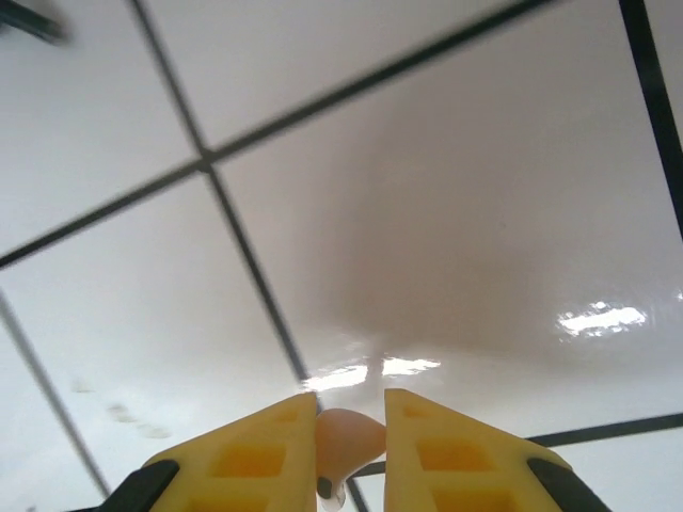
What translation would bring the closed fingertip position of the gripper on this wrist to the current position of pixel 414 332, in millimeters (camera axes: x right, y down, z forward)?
(17, -16, 17)

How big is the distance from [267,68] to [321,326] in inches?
2.66

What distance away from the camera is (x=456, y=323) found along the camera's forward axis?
106 mm

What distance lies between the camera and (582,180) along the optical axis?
0.090m

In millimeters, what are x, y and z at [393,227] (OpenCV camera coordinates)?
(13, -8, 104)

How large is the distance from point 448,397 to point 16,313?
0.148 meters

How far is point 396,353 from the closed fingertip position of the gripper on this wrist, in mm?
25

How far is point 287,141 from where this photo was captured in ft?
0.344

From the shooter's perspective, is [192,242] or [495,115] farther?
[192,242]

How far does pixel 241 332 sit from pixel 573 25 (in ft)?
0.360

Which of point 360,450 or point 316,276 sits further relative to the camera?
point 316,276

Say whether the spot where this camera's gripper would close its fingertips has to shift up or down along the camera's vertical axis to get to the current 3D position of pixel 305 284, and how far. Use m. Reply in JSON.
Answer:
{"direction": "up", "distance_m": 0.028}

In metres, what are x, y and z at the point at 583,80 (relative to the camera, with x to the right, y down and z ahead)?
(0.050, -0.037, 0.086)

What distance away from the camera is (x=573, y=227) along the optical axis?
9.3 cm

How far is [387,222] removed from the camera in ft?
0.341

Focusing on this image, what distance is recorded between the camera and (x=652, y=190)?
88 mm

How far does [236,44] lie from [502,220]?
76mm

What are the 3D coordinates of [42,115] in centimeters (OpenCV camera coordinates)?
(-8.7, -4.2, 12.1)

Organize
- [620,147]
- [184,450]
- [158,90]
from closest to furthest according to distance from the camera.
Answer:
[184,450] → [620,147] → [158,90]

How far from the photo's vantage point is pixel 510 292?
0.101m

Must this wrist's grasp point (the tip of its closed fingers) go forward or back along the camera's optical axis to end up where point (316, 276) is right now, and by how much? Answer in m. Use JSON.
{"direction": "forward", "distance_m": 0.020}

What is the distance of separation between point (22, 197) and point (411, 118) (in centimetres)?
12.2

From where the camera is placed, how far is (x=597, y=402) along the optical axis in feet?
0.337

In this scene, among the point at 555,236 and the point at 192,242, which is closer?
the point at 555,236

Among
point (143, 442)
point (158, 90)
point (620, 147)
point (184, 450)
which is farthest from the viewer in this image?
point (143, 442)

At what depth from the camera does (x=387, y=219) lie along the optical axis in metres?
0.104
